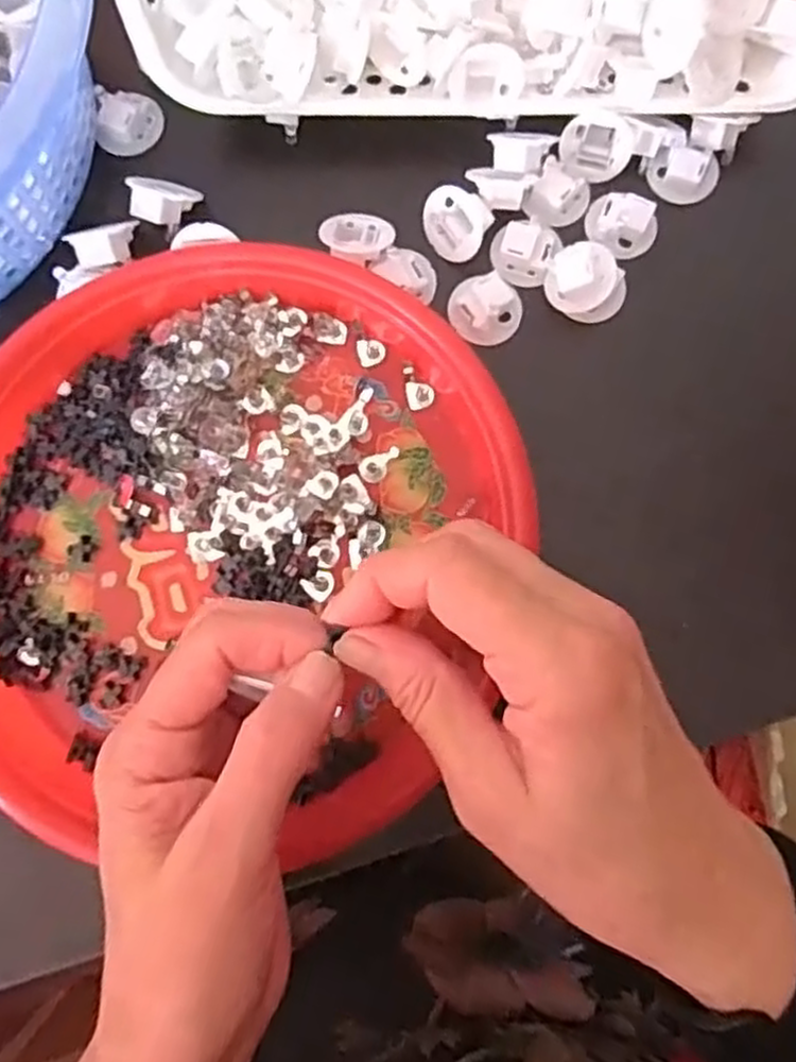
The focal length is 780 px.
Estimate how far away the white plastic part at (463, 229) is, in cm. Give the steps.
Opposite edges: (454, 185), (454, 264)
Physical size ≈ 3.6 cm
Apparent size = 264 - 185 = 79 px
Depth = focal length × physical size / apparent size = 780 × 3.6 / 79 = 35.5 cm
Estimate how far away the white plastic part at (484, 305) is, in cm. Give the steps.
Opposite edges: (446, 309), (523, 309)
Physical size ≈ 3.4 cm
Apparent size = 523 - 446 = 77 px
Depth = focal length × physical size / apparent size = 780 × 3.4 / 77 = 34.4 cm
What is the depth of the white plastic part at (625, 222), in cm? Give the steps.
Opposite edges: (583, 226), (658, 226)
Physical size ≈ 3.4 cm
Apparent size = 658 - 583 = 75 px
Depth = focal length × physical size / apparent size = 780 × 3.4 / 75 = 35.4 cm
